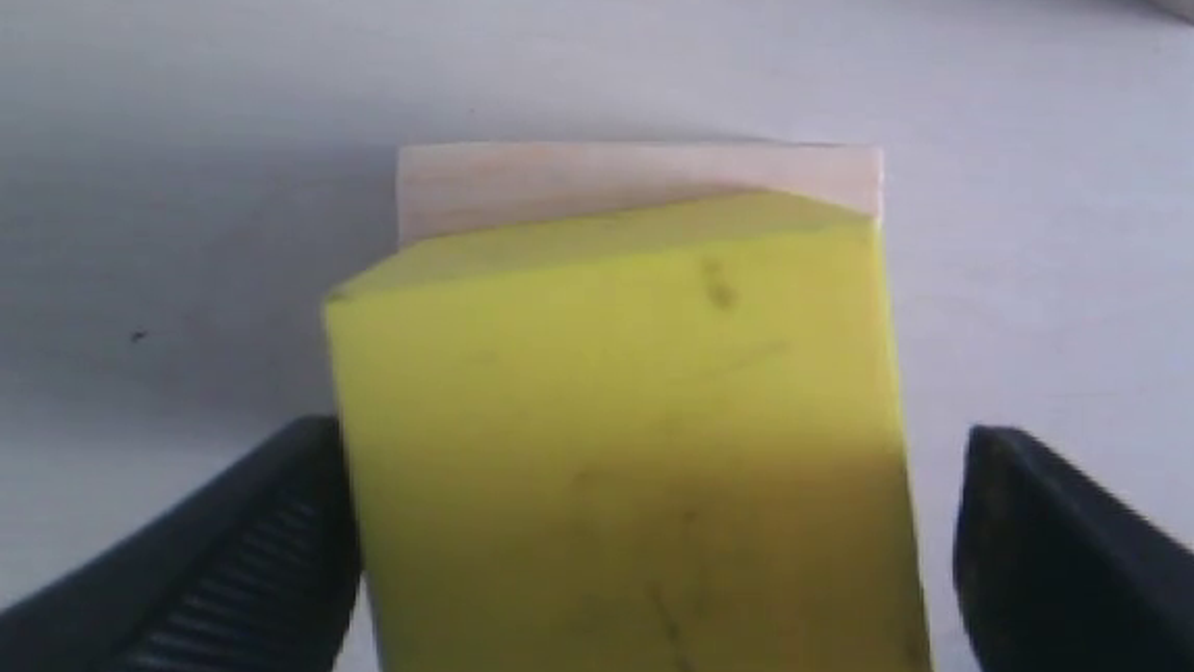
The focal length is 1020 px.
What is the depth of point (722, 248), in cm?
10.9
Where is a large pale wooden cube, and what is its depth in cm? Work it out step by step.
Pixel: (627, 177)
Opposite edges: (395, 196), (883, 169)
Span in the image = √((883 − 395)² + (196 − 169)²) = 489 px
Real span ≈ 8.0 cm
Depth = focal length × real span ÷ span in the image = 1020 × 8.0 ÷ 489 = 16.7 cm
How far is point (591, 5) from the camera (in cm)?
23.9
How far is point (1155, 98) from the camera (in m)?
0.252
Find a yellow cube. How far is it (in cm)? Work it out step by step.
Pixel: (627, 481)
Opposite edges: (363, 535), (903, 462)
Span in the image = √((903 − 363)² + (535 − 462)²) = 545 px
Real span ≈ 5.8 cm
Depth = focal length × real span ÷ span in the image = 1020 × 5.8 ÷ 545 = 10.9 cm
